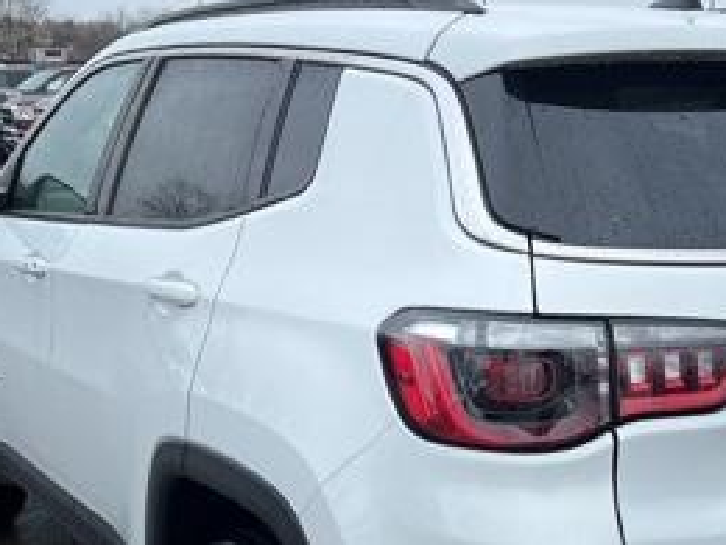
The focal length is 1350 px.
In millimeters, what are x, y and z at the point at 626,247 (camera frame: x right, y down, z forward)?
(418, -39, 2136)

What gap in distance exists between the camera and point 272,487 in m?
2.43

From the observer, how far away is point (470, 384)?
6.87ft

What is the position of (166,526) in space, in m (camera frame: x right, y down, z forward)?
(-0.43, 0.56, 2.96)

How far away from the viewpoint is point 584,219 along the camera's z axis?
2173 mm

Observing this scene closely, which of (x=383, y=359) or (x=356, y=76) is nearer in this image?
(x=383, y=359)

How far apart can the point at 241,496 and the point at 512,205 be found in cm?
78

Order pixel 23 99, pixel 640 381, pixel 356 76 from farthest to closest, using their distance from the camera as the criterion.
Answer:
pixel 23 99
pixel 356 76
pixel 640 381

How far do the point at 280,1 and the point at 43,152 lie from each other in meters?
1.25

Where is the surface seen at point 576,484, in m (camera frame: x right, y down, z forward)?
(0.33, 0.33, 2.04)

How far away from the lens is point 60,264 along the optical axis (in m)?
3.69

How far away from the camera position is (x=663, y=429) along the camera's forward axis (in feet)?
6.72

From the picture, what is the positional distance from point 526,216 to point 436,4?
0.73 metres

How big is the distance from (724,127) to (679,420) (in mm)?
588

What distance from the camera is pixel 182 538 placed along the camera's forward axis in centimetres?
299

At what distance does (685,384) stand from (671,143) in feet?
1.51

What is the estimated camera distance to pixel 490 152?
2.27m

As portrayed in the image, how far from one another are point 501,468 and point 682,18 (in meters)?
1.01

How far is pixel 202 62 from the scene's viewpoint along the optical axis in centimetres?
343

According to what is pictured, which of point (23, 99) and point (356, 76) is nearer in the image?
point (356, 76)

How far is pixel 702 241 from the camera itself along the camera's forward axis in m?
2.18

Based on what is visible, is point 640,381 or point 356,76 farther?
point 356,76

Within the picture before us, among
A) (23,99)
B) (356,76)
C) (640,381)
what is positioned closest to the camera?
(640,381)
